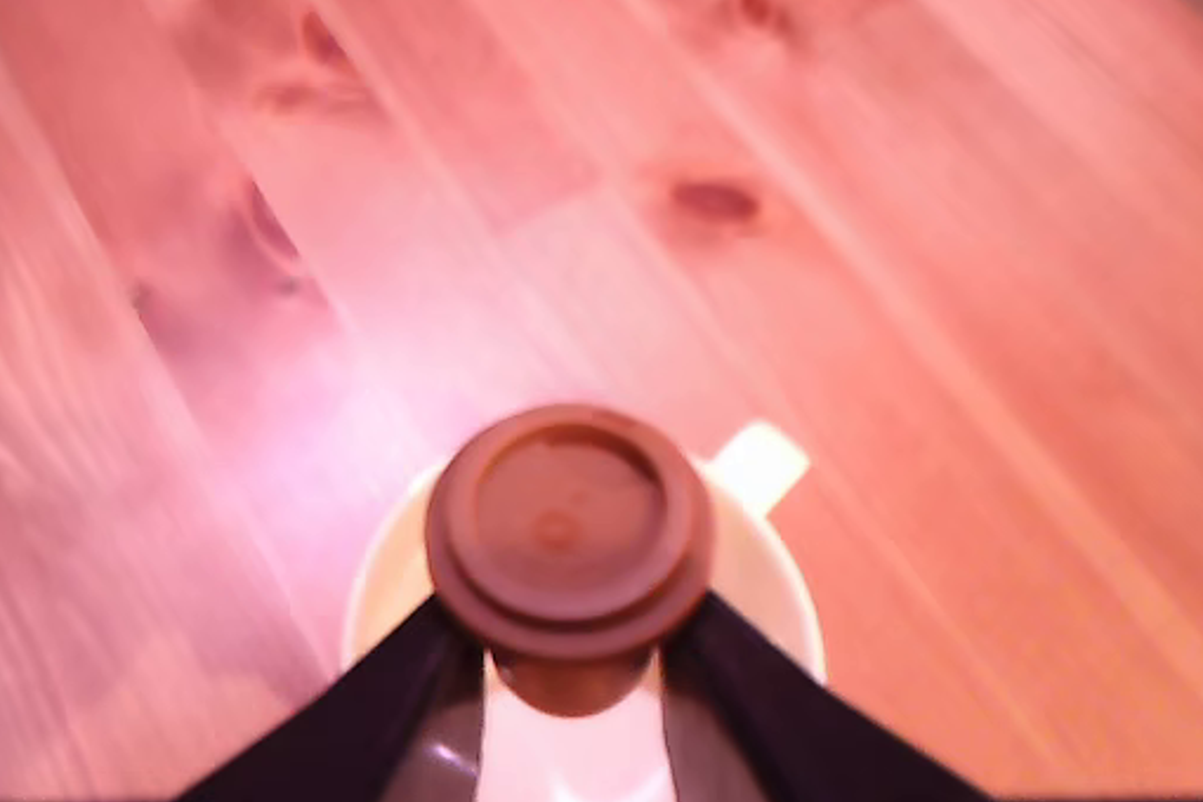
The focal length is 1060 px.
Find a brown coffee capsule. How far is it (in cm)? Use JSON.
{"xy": [572, 515], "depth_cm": 10.0}
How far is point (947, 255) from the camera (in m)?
0.316
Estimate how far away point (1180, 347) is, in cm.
30.8
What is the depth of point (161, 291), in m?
0.290
